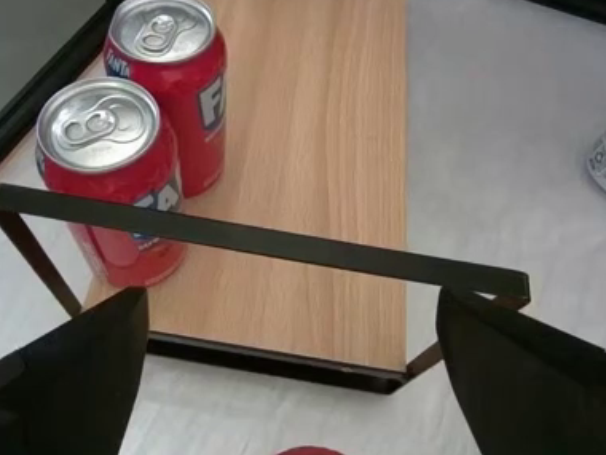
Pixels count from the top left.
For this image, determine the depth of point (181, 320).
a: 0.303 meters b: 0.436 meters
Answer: a
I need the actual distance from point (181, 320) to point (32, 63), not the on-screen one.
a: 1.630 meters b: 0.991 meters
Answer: a
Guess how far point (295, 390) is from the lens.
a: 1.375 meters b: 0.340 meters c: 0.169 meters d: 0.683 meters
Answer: b
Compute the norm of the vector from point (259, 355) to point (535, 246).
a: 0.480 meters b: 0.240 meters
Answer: b
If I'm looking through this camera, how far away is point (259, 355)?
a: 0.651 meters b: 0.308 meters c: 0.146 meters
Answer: b
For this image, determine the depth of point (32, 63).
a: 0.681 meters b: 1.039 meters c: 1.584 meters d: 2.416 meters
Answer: c
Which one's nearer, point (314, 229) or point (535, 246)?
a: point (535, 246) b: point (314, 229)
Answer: b
